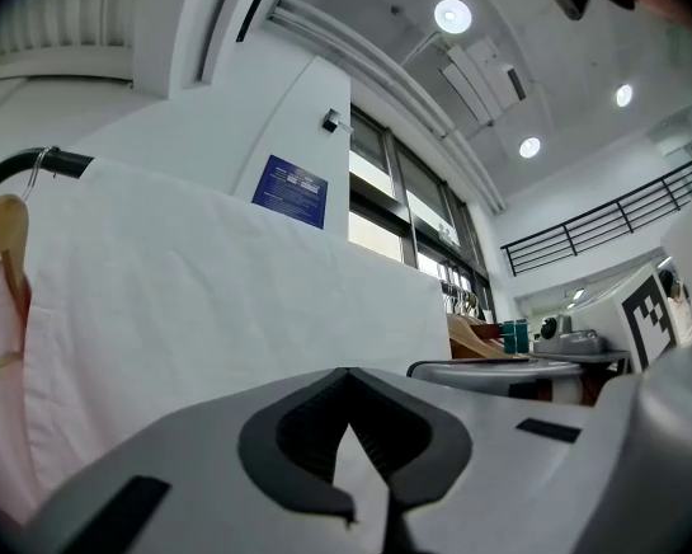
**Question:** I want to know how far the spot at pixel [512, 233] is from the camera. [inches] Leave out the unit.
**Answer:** 162.9

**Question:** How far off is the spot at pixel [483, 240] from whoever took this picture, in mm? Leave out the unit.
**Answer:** 3733

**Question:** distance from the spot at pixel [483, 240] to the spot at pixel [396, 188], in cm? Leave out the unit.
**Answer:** 300.6

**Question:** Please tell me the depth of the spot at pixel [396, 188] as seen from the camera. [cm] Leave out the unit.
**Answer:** 205.6

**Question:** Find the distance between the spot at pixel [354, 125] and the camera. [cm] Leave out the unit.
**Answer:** 224.8

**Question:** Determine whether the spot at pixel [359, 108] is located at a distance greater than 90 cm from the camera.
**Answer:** yes

